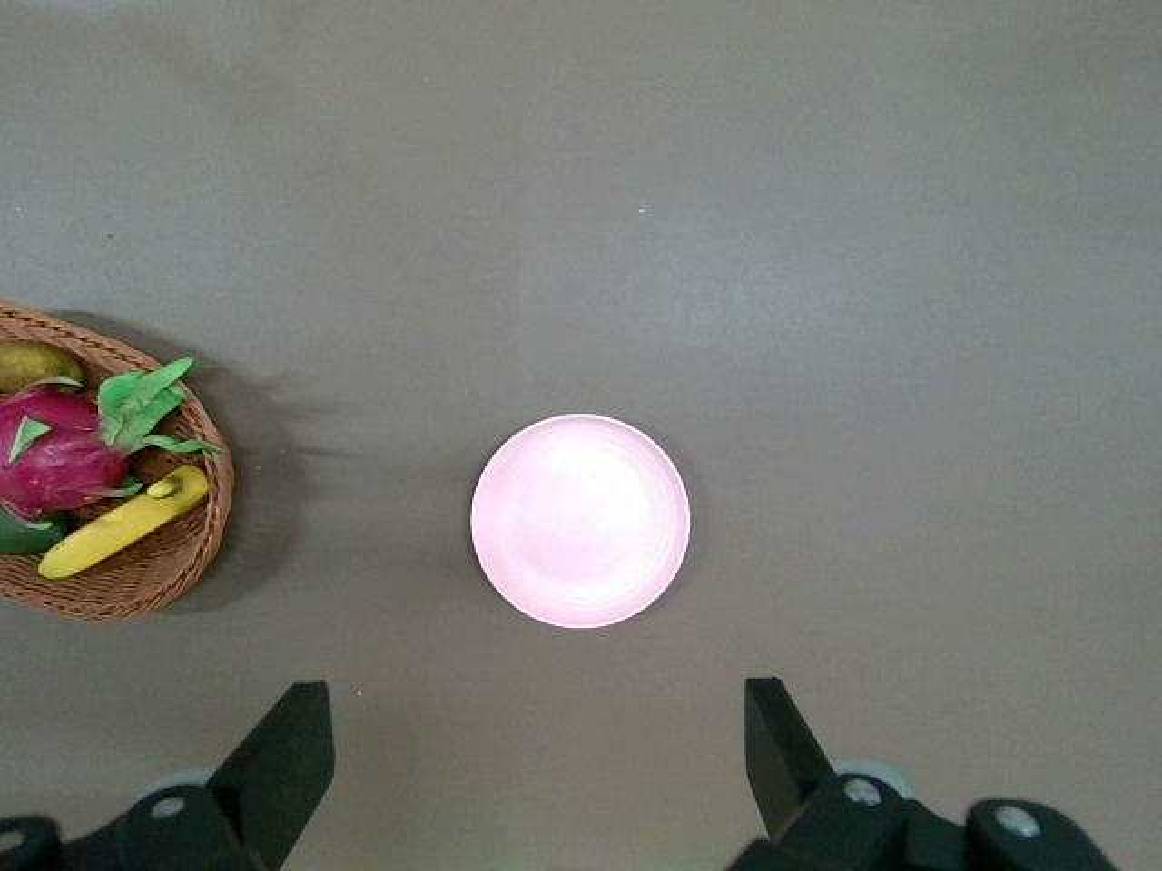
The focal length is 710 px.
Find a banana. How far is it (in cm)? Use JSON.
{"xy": [124, 527], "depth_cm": 60.4}
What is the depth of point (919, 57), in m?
0.612
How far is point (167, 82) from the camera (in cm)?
62.4
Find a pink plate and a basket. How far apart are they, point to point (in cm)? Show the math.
Pink plate: at (581, 521), depth: about 65.0 cm
Basket: at (164, 567), depth: about 63.2 cm
Difference in the image plane: about 38.1 cm
Depth difference = 65.0 - 63.2 = 1.8 cm
Total distance = sqrt(difference in the image plane^2 + depth difference^2) = sqrt(38.1^2 + 1.8^2) = 38.1 cm
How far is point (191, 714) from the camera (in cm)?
68.3
